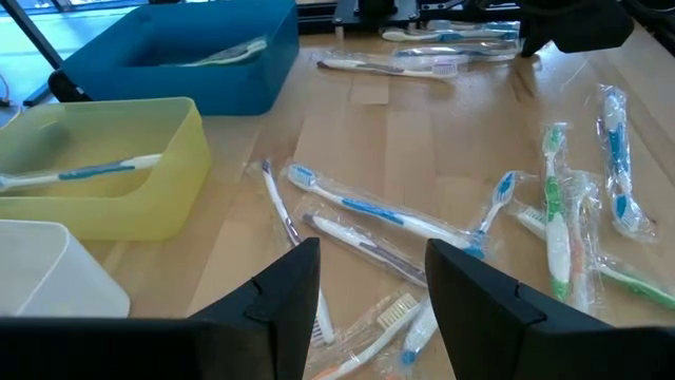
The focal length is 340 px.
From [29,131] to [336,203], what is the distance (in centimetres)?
34.2

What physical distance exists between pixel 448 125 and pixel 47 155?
17.46 inches

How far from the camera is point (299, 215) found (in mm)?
296

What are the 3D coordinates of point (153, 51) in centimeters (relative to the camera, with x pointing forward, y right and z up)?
(53.4, -29.5, 22.4)

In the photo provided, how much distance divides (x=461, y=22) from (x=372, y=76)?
0.565ft

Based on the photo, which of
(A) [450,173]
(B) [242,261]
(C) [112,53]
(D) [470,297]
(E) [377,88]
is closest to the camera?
(D) [470,297]

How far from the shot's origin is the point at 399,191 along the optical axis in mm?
304

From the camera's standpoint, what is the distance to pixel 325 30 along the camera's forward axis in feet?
1.74

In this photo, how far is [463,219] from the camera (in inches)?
10.89

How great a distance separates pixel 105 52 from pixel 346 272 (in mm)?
450

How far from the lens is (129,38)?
0.49 m

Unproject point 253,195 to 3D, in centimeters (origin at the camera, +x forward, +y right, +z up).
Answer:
(32.0, -8.1, -0.2)

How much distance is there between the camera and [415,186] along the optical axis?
1.002 ft

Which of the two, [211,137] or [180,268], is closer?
[180,268]

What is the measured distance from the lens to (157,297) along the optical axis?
0.855 feet

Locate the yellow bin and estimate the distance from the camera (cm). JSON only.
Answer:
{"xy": [116, 217], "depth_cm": 27.0}

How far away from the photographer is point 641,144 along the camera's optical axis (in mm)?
309

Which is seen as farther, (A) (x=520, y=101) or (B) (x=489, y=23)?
(B) (x=489, y=23)
